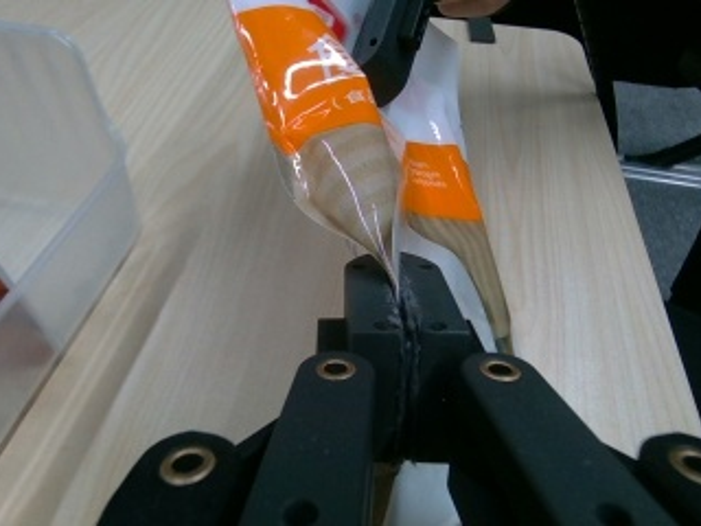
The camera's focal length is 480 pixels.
Distance between point (x=257, y=55) and point (x=40, y=106) please
A. 28.0 centimetres
B. 14.2 centimetres
B
Which is the closer of the two, the bag at (x=325, y=104) or point (x=44, y=406)?
A. the bag at (x=325, y=104)
B. point (x=44, y=406)
A
Is point (x=504, y=176) nearer than 20 centimetres to the camera or not?
A. Yes
B. No
B
quick check: point (x=579, y=165) or point (x=51, y=150) closer to cam?
A. point (x=579, y=165)
B. point (x=51, y=150)
B
what is distance of point (x=257, y=55) to the camera
A. 12.0 centimetres
B. 24.9 centimetres
C. 51.6 centimetres
A
In this picture, how far from the camera is point (x=40, y=106)?
A. 35.0 centimetres
B. 20.6 centimetres
B
Give the depth of point (x=406, y=42) relative to the camera.
A. 15.9 centimetres
B. 27.3 centimetres
C. 9.2 centimetres
A
How much distance lies between the bag at (x=325, y=104) and point (x=504, y=176), point to point?
A. 6.2 centimetres
B. 3.5 centimetres
C. 19.1 centimetres
D. 10.9 centimetres
C
